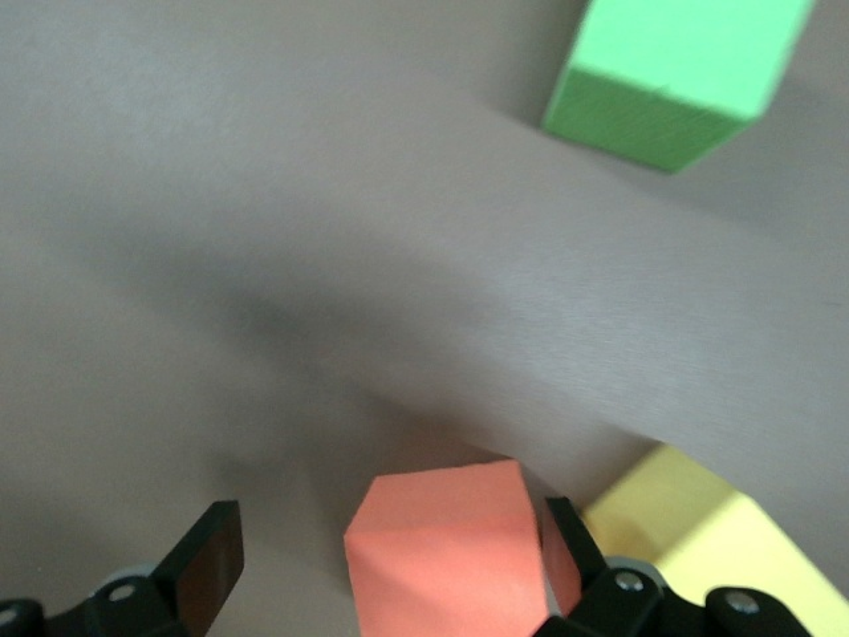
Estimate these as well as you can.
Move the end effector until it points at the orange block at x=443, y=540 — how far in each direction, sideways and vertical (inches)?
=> 0.6 in right / 0.4 in down
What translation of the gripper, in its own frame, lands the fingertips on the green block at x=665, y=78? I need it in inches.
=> 3.3 in right / 5.3 in up / 0.2 in forward
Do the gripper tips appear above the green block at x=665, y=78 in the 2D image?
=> no
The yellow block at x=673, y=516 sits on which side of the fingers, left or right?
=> right
